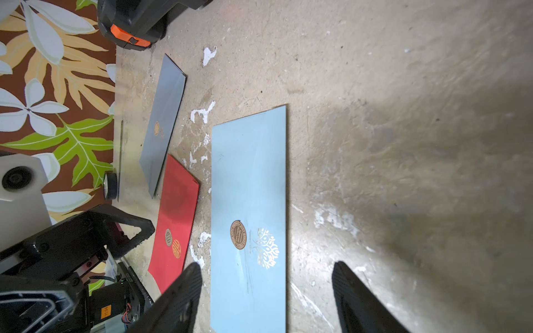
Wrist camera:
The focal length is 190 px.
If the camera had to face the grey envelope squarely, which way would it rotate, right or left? Left
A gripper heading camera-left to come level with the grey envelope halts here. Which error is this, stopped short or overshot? Stopped short
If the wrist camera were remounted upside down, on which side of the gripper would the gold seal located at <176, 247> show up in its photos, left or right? Right
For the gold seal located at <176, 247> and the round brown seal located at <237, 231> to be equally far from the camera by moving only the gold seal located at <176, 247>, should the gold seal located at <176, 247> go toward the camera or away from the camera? Toward the camera
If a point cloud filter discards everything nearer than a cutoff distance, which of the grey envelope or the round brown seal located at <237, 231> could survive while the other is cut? The grey envelope
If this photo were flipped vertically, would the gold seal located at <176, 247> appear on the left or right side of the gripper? Left
